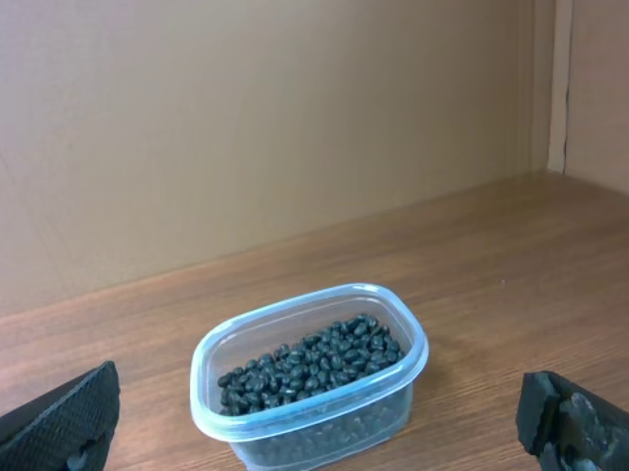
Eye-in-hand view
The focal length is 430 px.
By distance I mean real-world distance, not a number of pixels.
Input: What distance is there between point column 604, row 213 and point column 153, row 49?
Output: roughly 59.9 centimetres
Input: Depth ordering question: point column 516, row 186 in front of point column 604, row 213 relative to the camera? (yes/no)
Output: no
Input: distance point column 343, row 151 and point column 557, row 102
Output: I'd say 35.6 centimetres.
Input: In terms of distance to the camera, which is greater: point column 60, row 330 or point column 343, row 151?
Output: That's point column 343, row 151.
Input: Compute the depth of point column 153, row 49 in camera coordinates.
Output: The camera is 51.8 centimetres from point column 153, row 49.
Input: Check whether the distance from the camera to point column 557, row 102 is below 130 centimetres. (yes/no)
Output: yes
